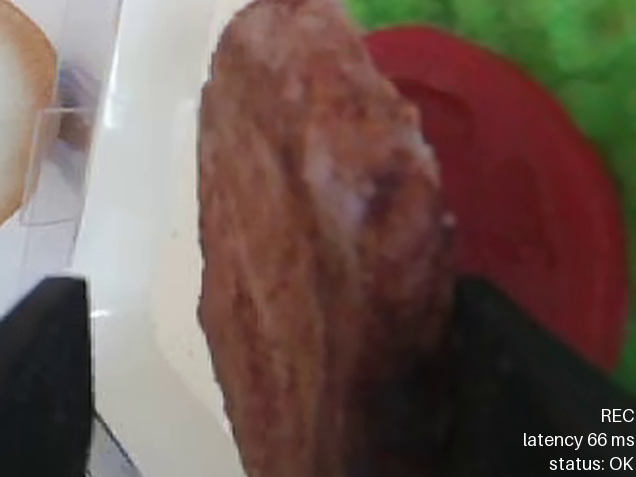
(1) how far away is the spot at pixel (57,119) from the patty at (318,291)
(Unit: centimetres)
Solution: 19.4 centimetres
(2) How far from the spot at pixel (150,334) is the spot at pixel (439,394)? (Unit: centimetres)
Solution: 18.9 centimetres
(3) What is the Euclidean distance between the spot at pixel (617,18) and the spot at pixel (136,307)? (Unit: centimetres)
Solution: 18.8 centimetres
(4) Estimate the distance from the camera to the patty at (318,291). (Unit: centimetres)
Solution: 11.6 centimetres
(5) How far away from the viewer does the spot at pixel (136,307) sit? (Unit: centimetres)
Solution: 29.3 centimetres
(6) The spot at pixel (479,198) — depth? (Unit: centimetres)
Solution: 15.7 centimetres
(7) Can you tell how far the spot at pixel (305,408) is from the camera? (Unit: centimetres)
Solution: 12.3 centimetres
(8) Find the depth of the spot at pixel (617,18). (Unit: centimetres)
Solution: 14.4 centimetres
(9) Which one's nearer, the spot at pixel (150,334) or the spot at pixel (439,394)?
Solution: the spot at pixel (439,394)
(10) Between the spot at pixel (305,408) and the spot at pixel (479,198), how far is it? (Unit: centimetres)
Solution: 5.2 centimetres
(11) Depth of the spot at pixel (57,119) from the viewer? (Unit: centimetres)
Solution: 28.7 centimetres
